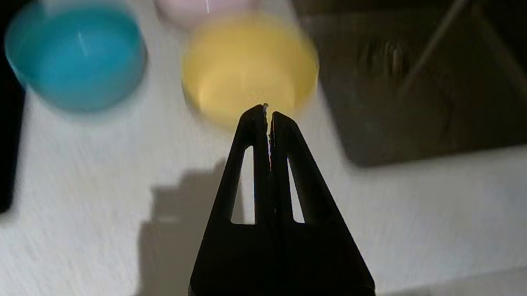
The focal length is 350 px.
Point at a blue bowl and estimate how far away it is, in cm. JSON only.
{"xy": [76, 57], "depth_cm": 36.7}
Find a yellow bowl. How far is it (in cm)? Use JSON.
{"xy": [248, 65], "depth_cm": 37.2}
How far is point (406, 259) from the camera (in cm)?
29.1
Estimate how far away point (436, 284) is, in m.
0.28
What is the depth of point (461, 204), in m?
0.32
